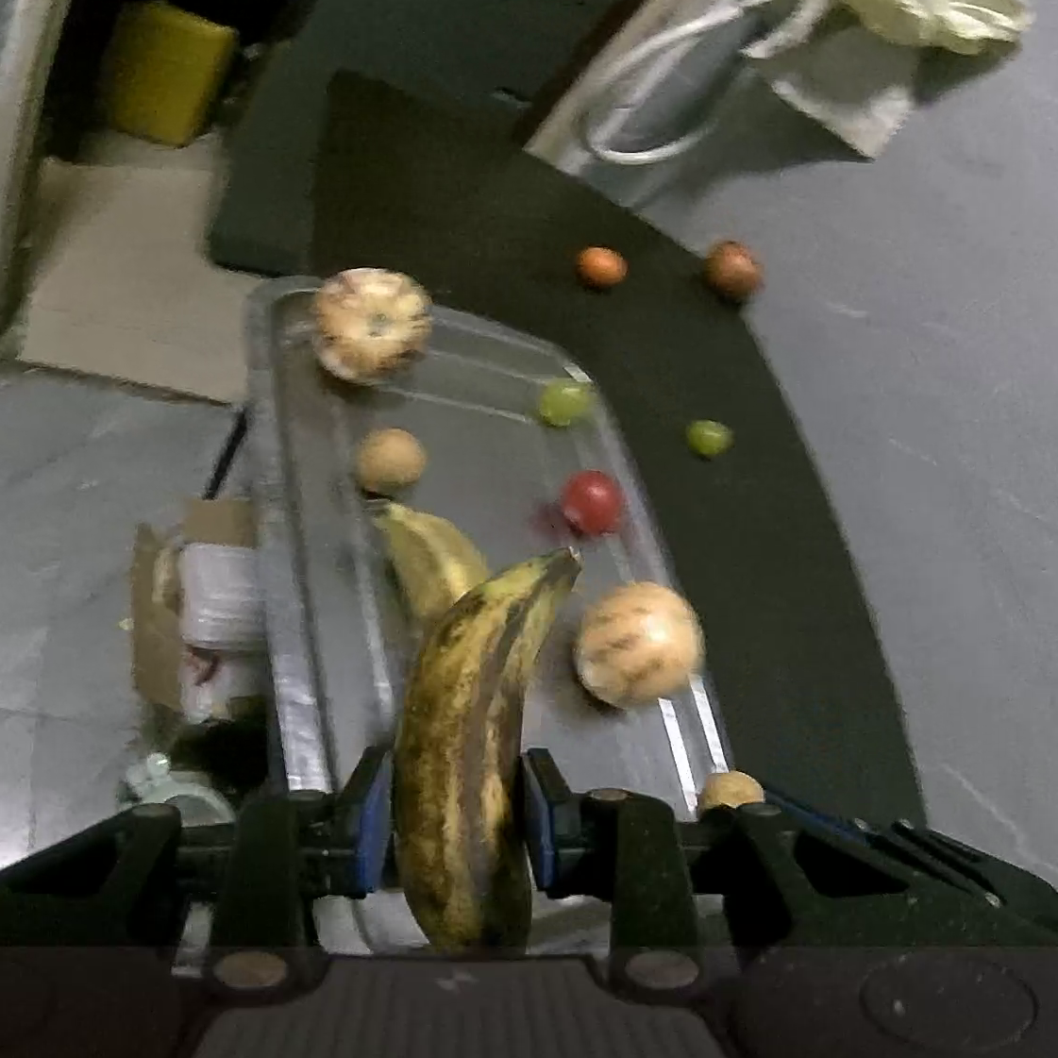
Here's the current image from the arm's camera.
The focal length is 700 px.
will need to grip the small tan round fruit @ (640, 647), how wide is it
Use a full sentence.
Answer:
The true width of the small tan round fruit @ (640, 647) is 5.4cm.
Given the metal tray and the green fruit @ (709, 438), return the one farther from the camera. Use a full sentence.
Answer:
Given the metal tray and the green fruit @ (709, 438), the farther one from the lens is the green fruit.
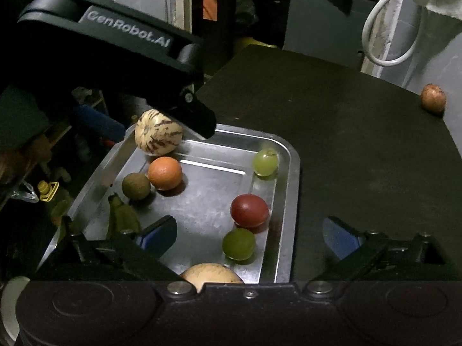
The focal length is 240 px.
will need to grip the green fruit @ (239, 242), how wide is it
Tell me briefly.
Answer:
The true width of the green fruit @ (239, 242) is 2.6cm.
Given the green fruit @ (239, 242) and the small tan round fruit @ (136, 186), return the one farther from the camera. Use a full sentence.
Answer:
Given the green fruit @ (239, 242) and the small tan round fruit @ (136, 186), the farther one from the lens is the small tan round fruit.
